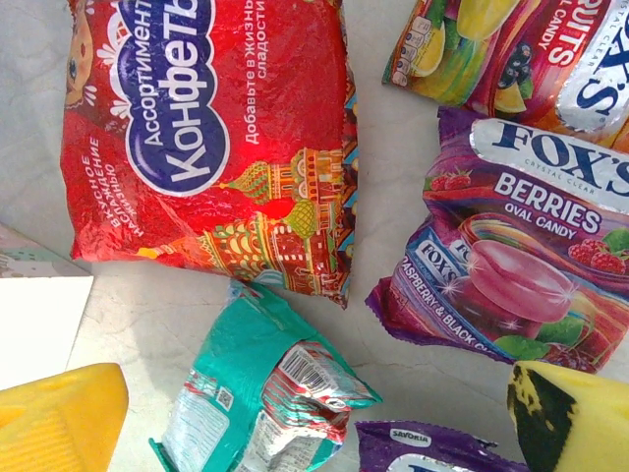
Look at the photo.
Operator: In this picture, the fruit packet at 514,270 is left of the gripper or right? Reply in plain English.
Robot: To bring the tool in line with the fruit packet at 514,270, nudge it right.
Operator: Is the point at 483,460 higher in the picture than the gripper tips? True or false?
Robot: False.
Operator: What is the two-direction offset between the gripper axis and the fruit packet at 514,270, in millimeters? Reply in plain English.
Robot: In the tool frame, pointing the fingers straight at the fruit packet at 514,270 calls for a shift of 101 millimeters to the right and 28 millimeters down.
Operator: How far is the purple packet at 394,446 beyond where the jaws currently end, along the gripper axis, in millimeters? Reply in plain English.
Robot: The along-axis distance from the fingertips to the purple packet at 394,446 works out to 79 millimeters.
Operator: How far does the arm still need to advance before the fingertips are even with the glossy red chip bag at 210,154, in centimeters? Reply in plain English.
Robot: Moving straight along its axis, the tool tip reaches the level of the glossy red chip bag at 210,154 after 15.8 centimeters.
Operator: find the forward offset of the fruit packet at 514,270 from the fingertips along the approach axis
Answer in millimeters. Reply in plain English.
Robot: Moving straight along its axis, the tool tip reaches the level of the fruit packet at 514,270 after 99 millimeters.
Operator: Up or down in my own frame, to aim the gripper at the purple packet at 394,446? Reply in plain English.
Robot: In the gripper's frame, pointing straight at the purple packet at 394,446 requires the gripper to move down.
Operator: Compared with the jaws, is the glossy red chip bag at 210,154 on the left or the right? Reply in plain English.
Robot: To center on the glossy red chip bag at 210,154, the arm must translate left.
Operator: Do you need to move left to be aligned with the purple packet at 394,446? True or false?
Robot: false
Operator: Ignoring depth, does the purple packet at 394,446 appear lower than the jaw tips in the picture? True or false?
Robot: True.
